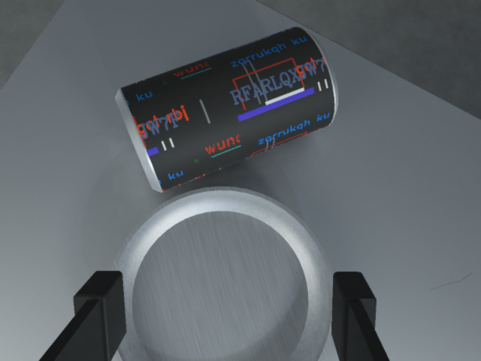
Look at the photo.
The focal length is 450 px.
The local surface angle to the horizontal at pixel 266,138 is 64°.
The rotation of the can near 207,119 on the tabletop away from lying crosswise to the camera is 24°.
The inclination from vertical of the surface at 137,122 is 89°.
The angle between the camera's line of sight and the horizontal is 77°.
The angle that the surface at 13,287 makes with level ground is 0°.
